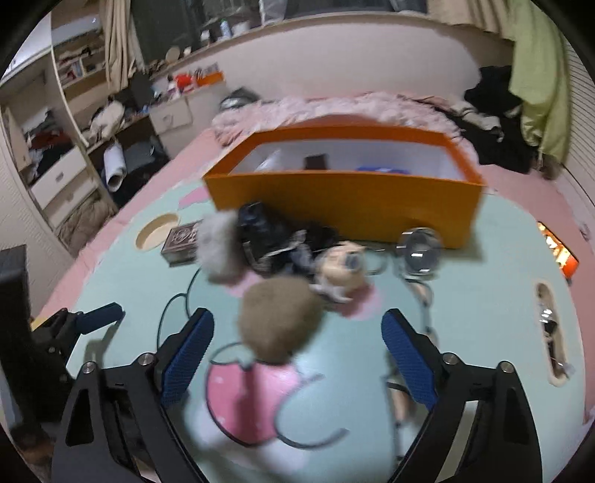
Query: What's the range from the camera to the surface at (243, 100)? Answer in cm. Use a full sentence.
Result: The surface at (243, 100) has a depth from the camera of 120.0cm.
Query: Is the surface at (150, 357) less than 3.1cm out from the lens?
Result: no
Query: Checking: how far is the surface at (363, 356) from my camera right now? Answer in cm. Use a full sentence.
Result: The surface at (363, 356) has a depth from the camera of 12.8cm.
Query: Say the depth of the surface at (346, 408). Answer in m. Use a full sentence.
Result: The surface at (346, 408) is at a depth of 0.107m.
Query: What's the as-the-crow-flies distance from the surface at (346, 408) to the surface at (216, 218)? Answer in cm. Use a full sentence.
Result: A straight line from the surface at (346, 408) to the surface at (216, 218) would be 16.6cm long.
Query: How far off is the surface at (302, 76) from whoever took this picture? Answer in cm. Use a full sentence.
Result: The surface at (302, 76) is at a depth of 107.2cm.
